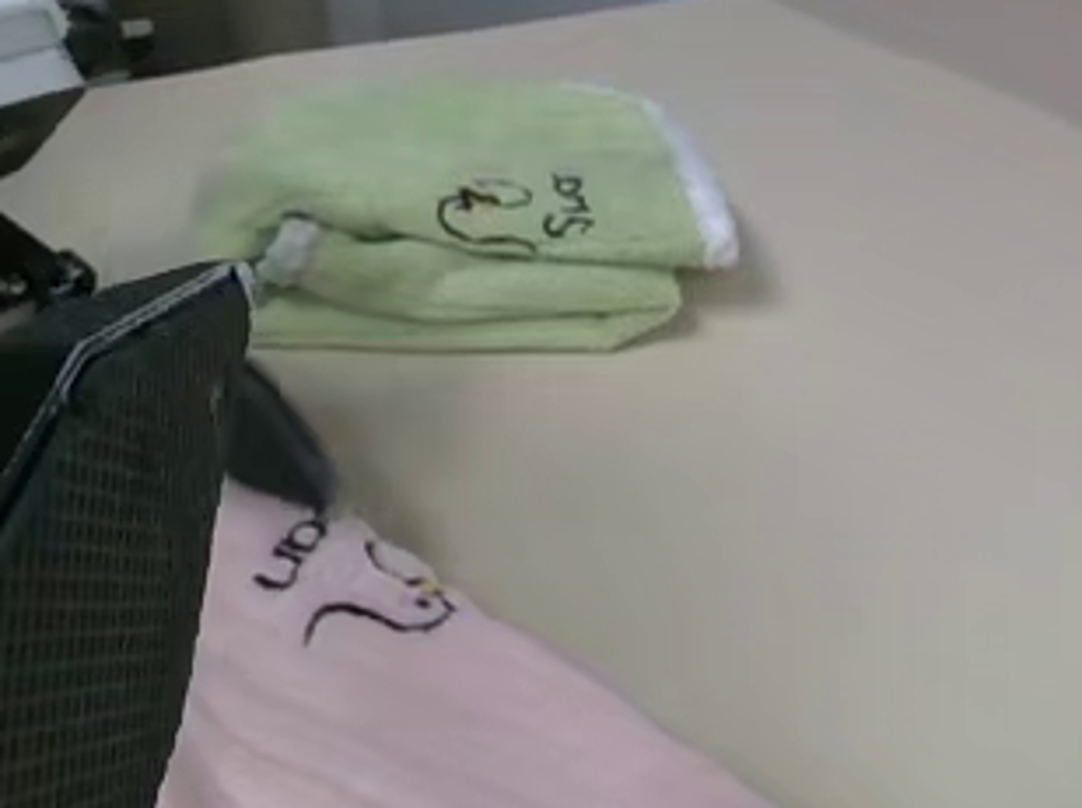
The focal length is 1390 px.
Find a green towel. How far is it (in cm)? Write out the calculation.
Pixel: (411, 211)
Edges: (204, 215), (730, 215)
Span in the image = 730 - 204 = 526 px
Real span ≈ 16.7 cm
Depth = focal length * real span / span in the image = 1390 * 16.7 / 526 = 44.1 cm
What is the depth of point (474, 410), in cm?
40.4
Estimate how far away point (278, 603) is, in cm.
29.9
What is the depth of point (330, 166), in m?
0.46
